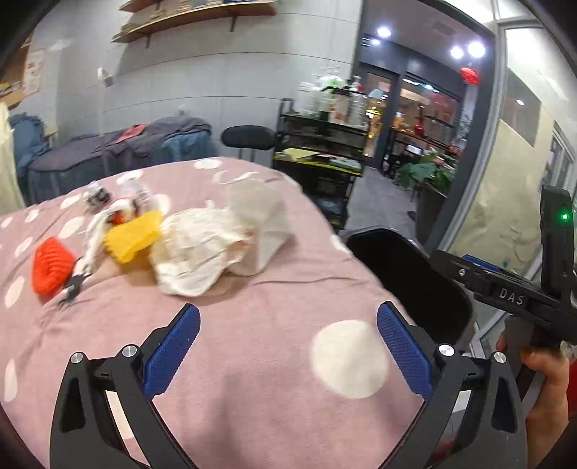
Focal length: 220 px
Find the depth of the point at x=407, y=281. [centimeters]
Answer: 46.8 cm
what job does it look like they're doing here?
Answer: It looks like someone is using hand-held grippers to clear crumpled items off the dotted surface, probably into the black container.
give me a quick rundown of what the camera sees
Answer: A bed or table with a pink, white-dotted cover fills the foreground, with crumpled white, yellow and orange-red items piled toward its far left. A black tub sits at its right edge, and a second black gripper held by a hand comes in from the right. Behind are a black cart loaded with bottles, a black stool, a bed with dark covers and a glass doorway to another room.
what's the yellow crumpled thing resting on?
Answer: It's on the pink cover with white dots.
